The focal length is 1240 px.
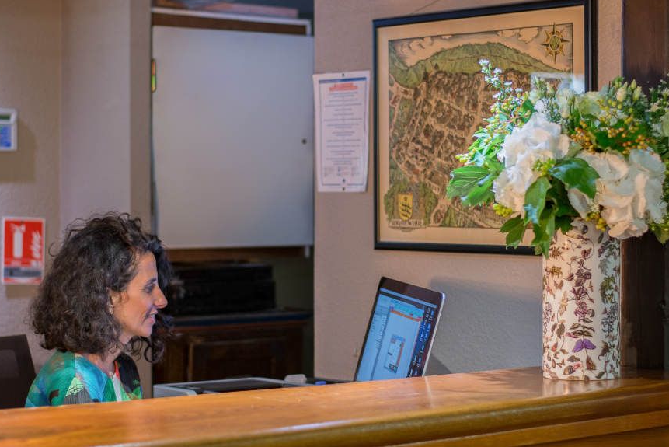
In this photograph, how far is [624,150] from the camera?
2.73 metres

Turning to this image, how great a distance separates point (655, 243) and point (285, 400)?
111 cm

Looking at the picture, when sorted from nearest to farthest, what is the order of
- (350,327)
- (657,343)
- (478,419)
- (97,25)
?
(478,419) < (657,343) < (350,327) < (97,25)

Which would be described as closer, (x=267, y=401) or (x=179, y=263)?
(x=267, y=401)

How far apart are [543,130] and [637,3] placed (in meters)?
0.63

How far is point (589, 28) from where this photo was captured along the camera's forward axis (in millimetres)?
3398

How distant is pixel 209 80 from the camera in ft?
19.1

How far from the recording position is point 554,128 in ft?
8.83

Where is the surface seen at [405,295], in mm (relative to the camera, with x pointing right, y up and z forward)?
(203, -205, 3563)

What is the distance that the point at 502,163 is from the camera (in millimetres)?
2791

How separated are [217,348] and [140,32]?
1.44 m

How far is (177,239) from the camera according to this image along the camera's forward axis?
5.75 m

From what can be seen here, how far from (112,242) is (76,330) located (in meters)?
0.25

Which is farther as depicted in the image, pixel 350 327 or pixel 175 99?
pixel 175 99

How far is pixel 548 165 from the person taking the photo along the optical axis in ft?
8.75

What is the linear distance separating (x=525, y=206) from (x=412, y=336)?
864mm

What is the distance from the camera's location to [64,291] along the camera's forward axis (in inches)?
123

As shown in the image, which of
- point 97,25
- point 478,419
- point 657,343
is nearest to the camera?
point 478,419

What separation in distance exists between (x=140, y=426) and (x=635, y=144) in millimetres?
1272

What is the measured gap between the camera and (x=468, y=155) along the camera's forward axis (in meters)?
2.90

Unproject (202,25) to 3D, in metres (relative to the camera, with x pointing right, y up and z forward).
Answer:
(-0.62, 0.92, 5.81)

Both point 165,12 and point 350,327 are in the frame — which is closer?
point 350,327

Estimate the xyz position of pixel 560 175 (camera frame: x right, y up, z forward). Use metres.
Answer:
(0.48, 0.10, 2.65)
